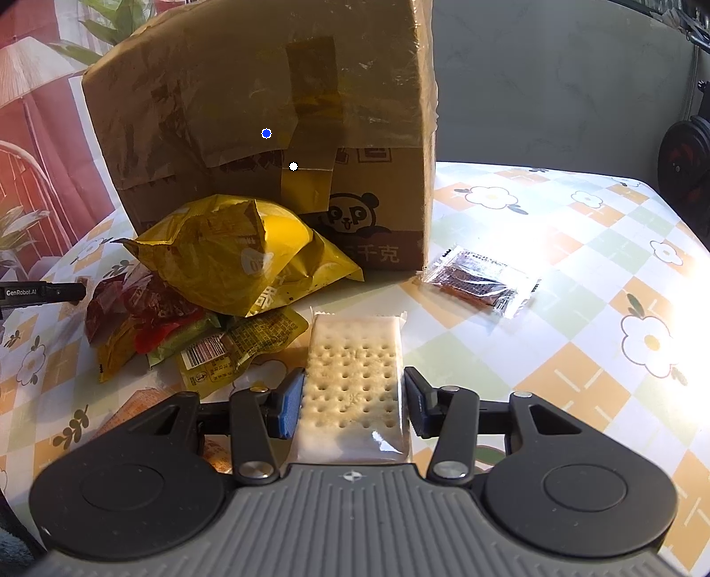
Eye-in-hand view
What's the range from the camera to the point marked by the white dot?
Maybe 17.1 centimeters.

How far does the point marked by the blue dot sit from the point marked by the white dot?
4.0 centimeters

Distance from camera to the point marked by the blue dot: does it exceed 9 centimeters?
Yes.

